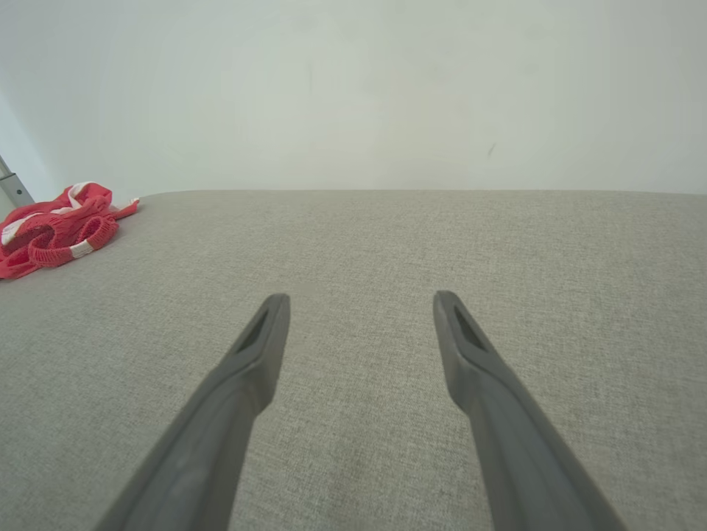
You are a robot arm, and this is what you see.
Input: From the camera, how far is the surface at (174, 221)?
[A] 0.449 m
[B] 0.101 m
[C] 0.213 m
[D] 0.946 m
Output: A
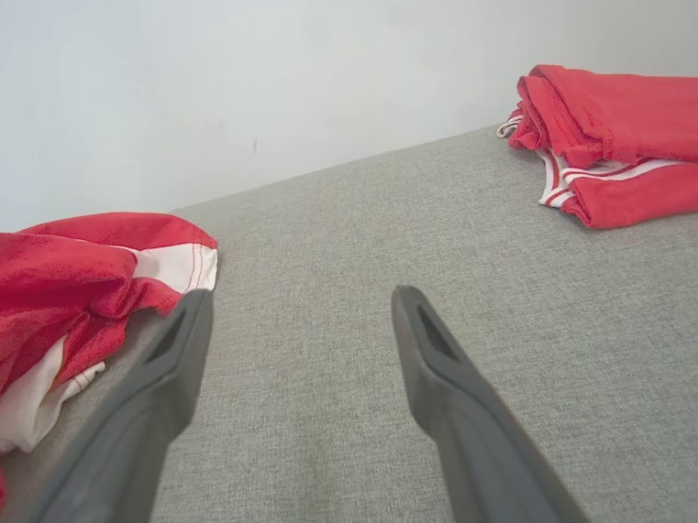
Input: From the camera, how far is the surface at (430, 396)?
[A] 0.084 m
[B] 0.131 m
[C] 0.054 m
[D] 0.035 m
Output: A
